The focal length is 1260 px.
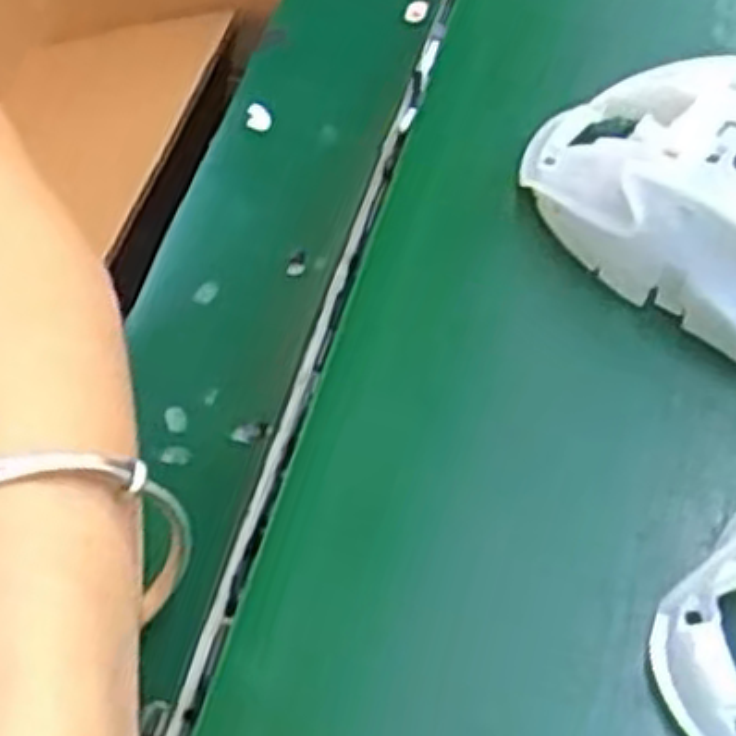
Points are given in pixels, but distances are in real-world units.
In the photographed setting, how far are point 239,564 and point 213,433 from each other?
0.033 meters

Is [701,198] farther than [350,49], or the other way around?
[350,49]

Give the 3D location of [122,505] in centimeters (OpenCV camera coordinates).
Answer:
(-4.7, 2.6, 23.8)

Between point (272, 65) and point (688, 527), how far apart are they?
0.183 metres

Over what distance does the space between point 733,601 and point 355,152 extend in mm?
160

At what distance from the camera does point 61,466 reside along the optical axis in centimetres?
23.1

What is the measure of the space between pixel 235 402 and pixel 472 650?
8.0 centimetres

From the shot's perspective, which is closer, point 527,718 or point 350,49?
point 527,718

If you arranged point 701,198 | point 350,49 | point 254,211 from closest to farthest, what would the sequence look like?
point 701,198, point 254,211, point 350,49

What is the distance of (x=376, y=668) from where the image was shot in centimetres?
27.6

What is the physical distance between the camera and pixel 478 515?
295mm

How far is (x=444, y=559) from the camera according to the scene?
29.0cm

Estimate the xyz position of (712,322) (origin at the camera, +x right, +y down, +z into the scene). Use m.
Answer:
(0.080, -0.011, 0.298)

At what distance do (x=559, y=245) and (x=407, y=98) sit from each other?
68mm

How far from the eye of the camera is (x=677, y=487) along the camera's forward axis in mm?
285

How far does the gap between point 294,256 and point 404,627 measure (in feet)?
0.335

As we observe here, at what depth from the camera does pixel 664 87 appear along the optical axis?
0.317m

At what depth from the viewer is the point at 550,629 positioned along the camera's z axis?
0.271 metres

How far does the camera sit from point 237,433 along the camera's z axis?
294 millimetres

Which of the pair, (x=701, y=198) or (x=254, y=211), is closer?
(x=701, y=198)

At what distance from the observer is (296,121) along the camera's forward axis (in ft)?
1.183

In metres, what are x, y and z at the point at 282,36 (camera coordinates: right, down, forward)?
(-0.026, -0.100, 0.376)

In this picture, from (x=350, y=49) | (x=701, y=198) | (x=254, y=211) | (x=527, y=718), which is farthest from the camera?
(x=350, y=49)
